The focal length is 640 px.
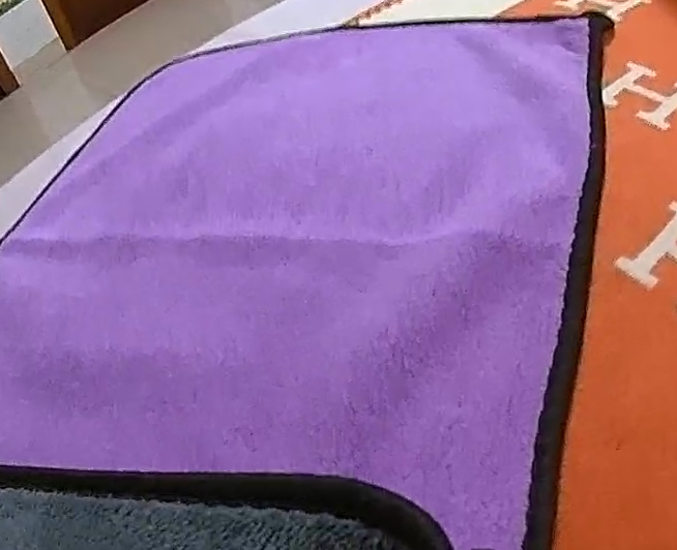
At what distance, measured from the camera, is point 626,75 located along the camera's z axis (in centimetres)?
29.0

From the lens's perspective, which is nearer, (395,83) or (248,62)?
(395,83)

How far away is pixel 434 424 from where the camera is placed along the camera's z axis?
7.06 inches

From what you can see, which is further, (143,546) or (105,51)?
(105,51)

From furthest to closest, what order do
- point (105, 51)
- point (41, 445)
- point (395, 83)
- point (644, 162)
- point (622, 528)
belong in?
1. point (105, 51)
2. point (395, 83)
3. point (644, 162)
4. point (41, 445)
5. point (622, 528)

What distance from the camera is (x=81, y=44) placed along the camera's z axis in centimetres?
290.7

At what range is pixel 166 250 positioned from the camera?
26.5cm

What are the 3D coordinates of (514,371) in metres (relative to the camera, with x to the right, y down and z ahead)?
(0.053, 0.029, 0.184)

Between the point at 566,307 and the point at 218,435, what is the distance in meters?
0.120

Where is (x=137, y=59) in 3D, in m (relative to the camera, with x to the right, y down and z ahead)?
(-0.864, -0.934, 2.493)

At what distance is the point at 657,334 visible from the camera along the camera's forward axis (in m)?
0.185

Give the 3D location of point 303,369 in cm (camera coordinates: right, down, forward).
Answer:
(-1.1, 3.0, 20.4)

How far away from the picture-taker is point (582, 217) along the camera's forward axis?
0.220m

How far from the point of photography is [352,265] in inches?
9.09

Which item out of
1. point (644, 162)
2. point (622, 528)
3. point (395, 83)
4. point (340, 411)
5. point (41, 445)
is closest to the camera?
point (622, 528)

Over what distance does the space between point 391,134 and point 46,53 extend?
3219mm

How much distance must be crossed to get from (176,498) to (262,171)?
16.8cm

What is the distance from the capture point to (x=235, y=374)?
21.0 centimetres

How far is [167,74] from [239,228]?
19.5 centimetres

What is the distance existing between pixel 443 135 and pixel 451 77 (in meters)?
0.052

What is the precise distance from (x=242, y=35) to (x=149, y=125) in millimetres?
116

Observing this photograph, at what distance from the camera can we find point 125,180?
315 mm

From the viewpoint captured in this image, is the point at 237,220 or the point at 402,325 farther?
the point at 237,220
